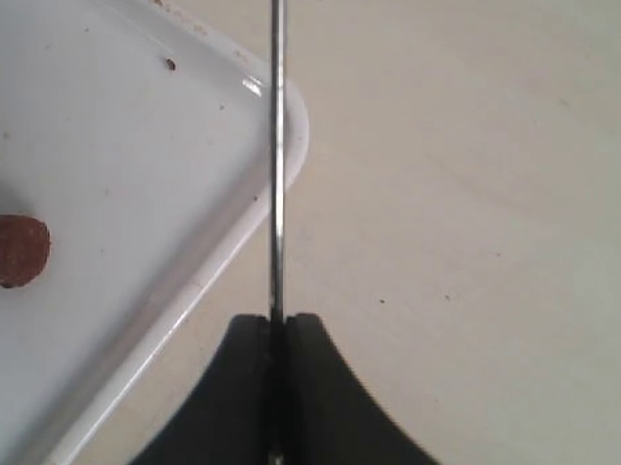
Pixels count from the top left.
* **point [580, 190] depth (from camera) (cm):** 22.5
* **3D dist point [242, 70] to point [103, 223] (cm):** 7.4
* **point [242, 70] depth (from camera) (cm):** 23.6
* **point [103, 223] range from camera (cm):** 22.9
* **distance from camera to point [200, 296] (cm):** 21.3
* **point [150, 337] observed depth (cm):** 21.1
